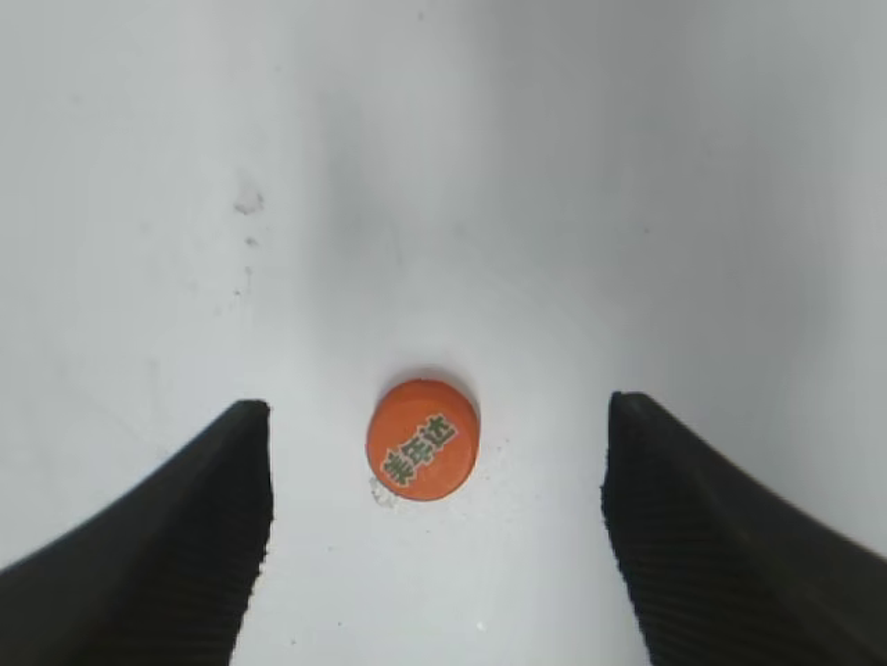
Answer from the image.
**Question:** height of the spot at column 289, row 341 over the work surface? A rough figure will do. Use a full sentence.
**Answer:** Relative to the work surface, the height of the spot at column 289, row 341 is 0 millimeters.

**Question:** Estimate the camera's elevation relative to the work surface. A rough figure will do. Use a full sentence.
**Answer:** The lens's height over the work surface is 167 millimeters.

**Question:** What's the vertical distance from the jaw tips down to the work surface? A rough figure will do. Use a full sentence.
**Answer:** The fingertips are 55 millimeters off the work surface.

